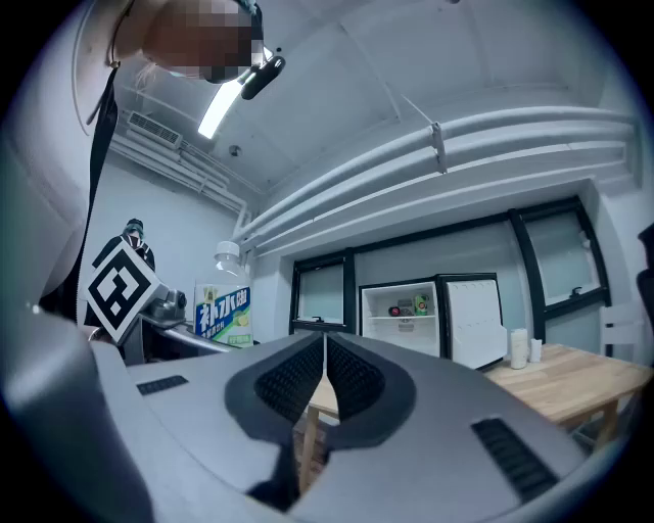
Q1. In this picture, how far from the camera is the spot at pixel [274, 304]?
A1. 185.8 cm

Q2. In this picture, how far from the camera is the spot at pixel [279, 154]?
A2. 205.4 cm

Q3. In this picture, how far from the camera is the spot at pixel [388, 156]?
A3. 85.0 cm

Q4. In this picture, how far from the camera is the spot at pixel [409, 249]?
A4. 141.3 cm

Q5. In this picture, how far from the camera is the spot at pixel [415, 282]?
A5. 67.8 cm

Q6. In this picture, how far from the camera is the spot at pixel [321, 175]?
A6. 188.2 cm

